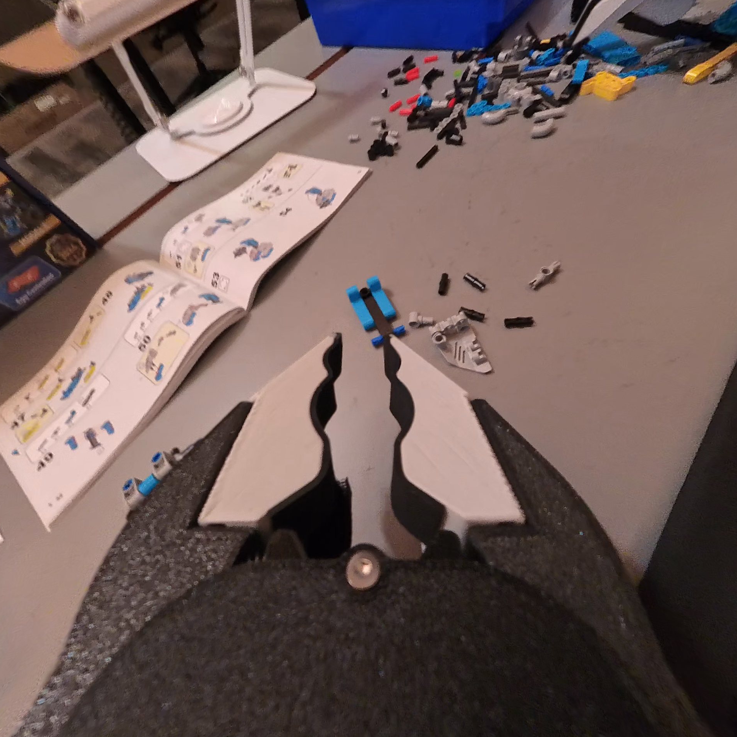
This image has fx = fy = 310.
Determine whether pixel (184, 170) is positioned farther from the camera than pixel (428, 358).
Yep
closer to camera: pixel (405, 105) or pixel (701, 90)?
pixel (701, 90)
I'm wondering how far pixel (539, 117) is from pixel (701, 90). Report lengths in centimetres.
12.2
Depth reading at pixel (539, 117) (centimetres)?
27.5
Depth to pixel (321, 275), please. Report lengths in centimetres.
24.9
